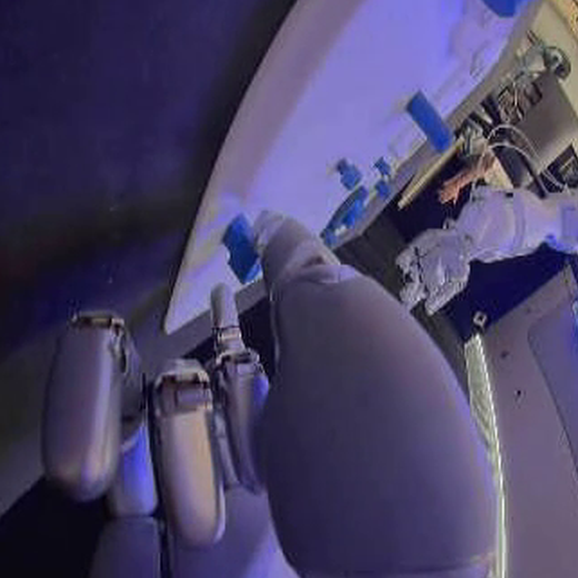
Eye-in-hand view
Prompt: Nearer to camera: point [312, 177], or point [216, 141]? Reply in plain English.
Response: Point [216, 141] is closer.

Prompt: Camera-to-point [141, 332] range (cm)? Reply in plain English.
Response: Somewhere near 15.3 cm.

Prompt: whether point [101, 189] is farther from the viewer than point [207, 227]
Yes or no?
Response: no

